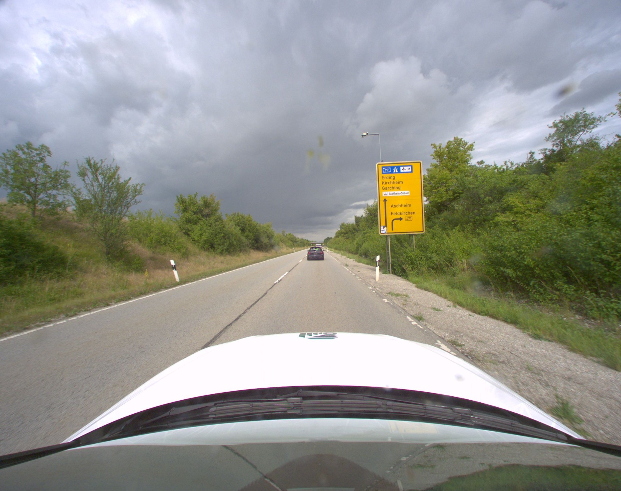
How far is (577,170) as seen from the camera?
301 inches

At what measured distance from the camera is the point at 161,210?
1864cm

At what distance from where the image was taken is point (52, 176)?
36.1 ft

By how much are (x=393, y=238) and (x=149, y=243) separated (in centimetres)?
1671

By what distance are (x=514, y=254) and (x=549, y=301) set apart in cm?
128

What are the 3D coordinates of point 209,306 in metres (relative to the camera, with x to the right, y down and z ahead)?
(-2.67, 1.57, 5.87)

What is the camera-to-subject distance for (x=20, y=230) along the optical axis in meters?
8.02

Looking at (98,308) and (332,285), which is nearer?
(98,308)

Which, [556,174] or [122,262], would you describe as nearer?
[556,174]

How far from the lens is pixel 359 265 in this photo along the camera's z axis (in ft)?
59.9

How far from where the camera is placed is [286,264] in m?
19.2

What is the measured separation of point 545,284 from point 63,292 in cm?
1471

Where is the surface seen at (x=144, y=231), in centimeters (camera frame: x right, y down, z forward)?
(-1152, -85, 1574)

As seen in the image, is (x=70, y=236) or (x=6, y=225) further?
(x=70, y=236)

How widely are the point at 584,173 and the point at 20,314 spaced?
15.2 metres

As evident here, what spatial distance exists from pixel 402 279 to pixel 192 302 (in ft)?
30.9

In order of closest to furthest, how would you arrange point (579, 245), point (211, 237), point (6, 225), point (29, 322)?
point (29, 322), point (579, 245), point (6, 225), point (211, 237)

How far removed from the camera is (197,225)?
23825 mm

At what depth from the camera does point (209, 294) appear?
24.7ft

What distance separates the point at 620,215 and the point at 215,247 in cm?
2516

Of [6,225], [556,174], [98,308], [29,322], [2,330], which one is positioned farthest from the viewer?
[556,174]

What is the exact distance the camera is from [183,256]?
17.9 metres

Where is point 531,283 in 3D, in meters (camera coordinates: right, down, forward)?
(5.64, 1.00, 6.05)
